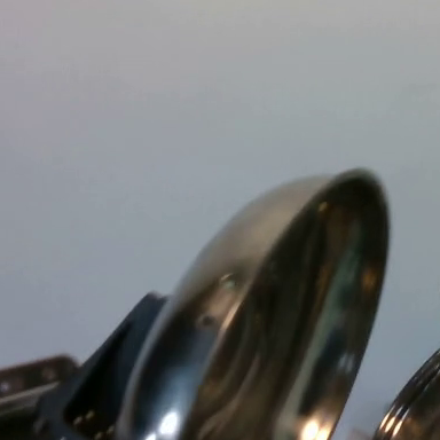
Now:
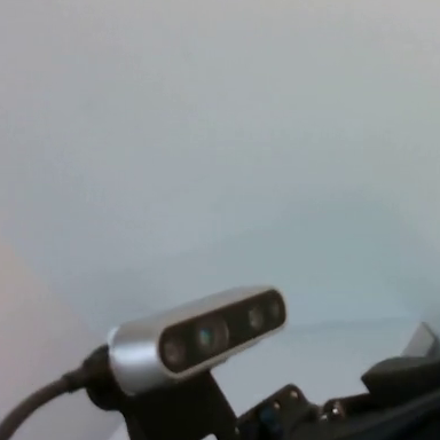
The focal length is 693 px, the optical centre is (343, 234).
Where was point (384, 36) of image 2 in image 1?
[233, 200]
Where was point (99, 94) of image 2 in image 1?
[29, 318]
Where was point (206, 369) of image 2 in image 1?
moved
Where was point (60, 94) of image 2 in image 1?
out of view
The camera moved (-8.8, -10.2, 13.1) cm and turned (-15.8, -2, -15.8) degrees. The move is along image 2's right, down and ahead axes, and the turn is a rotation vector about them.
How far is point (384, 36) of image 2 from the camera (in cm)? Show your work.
In image 1: (233, 200)
Lens distortion: small
Corrected for the turn = (233, 200) rotated by (15.8, 2, 15.8) degrees = (293, -24)
Shift in x = 293 - 384 = -91 px
Pixels from centre = 293 - 343 = -50 px
Depth = (focal length · move right - pixels from centre · move ahead) / shift = (693 · (-8.8) - (-50) · 13.1) / (-91) = (-6098.4 - (-655)) / (-91) = -5443.4 / (-91) = 59.8 cm
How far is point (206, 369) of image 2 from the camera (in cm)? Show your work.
In image 1: it moved, so can't triangulate
Estimated depth ≈ 27.1 cm
